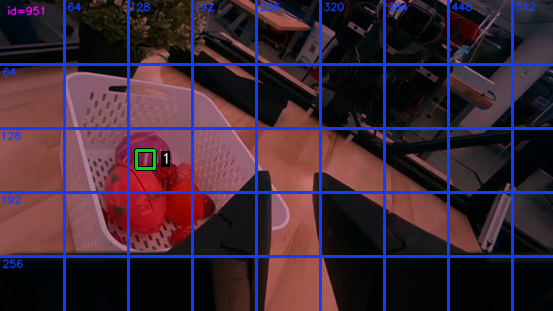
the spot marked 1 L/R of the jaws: left
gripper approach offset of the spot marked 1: 7.1 inches
